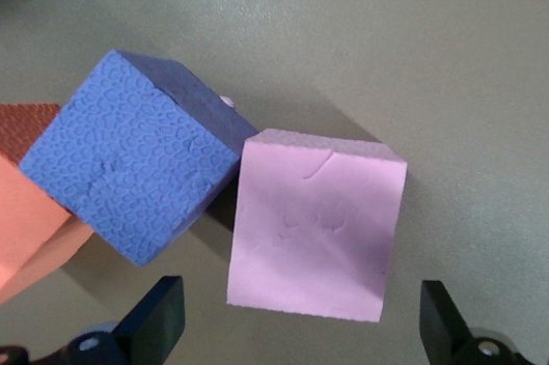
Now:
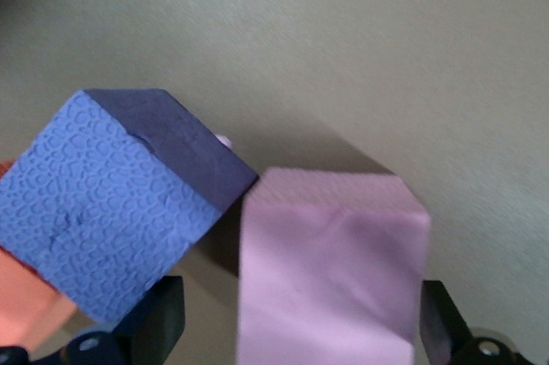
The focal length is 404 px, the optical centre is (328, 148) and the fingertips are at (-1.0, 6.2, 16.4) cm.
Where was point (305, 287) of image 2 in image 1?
[292, 223]
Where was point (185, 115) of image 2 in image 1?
[199, 83]
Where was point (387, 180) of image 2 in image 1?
[374, 145]
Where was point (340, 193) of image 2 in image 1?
[329, 146]
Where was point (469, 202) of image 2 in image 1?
[449, 173]
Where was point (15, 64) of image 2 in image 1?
[39, 19]
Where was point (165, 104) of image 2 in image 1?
[182, 73]
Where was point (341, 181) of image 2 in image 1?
[332, 141]
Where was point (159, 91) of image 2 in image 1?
[175, 62]
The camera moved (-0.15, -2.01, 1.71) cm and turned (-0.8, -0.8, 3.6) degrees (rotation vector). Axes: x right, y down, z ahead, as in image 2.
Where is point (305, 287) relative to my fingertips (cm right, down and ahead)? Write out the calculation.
In image 1: (292, 223)
Lens distortion: small
Without the rotation = (292, 223) rotated by (0.8, 0.8, -3.6) degrees = (302, 219)
Parallax in y = 219 - 287 = -68 px
Pixels from centre = 219 - 148 = 71 px
Depth = (focal length · move down - pixels from centre · move ahead) / parallax = (404 · (-2.01) - 71 · 1.71) / (-68) = (-812.04 - 121.41) / (-68) = -933.45 / (-68) = 13.7 cm
Right of the camera = (x - centre x) · depth / focal length = (305 - 328) · 13.7 / 404 = -0.8 cm
Down from the camera = (y - centre y) · depth / focal length = (287 - 148) · 13.7 / 404 = 4.7 cm
Offset = (right, down, depth) - fingertips = (-0.8, 4.7, 13.7) - (-1.0, 6.2, 16.4) = (0.2, -1.5, -2.7) cm
Between the fingers? maybe
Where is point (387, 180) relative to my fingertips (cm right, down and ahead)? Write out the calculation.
In image 1: (374, 145)
Lens distortion: small
Without the rotation = (374, 145) rotated by (0.8, 0.8, -3.6) degrees = (379, 136)
Parallax in y = 136 - 180 = -44 px
Pixels from centre = 136 - 148 = -12 px
Depth = (focal length · move down - pixels from centre · move ahead) / parallax = (404 · (-2.01) - (-12) · 1.71) / (-44) = (-812.04 - (-20.52)) / (-44) = -791.52 / (-44) = 18.0 cm
Right of the camera = (x - centre x) · depth / focal length = (387 - 328) · 18.0 / 404 = 2.6 cm
Down from the camera = (y - centre y) · depth / focal length = (180 - 148) · 18.0 / 404 = 1.4 cm
Offset = (right, down, depth) - fingertips = (2.6, 1.4, 18.0) - (-1.0, 6.2, 16.4) = (3.6, -4.8, 1.6) cm
Between the fingers? no
